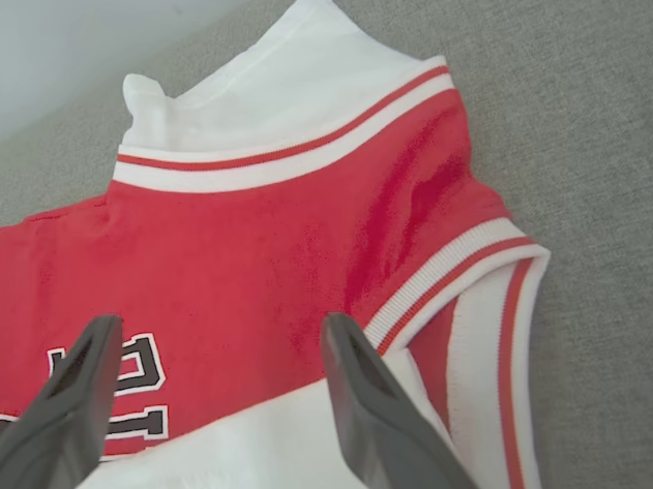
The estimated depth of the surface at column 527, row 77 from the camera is 19.7 cm.
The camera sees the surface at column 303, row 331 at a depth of 17.6 cm.
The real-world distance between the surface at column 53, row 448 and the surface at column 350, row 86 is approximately 17.2 cm.
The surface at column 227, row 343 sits 18.7 cm from the camera.
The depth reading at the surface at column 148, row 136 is 23.4 cm.
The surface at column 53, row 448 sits 6.8 cm from the camera.
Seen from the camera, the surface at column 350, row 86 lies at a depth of 20.6 cm.
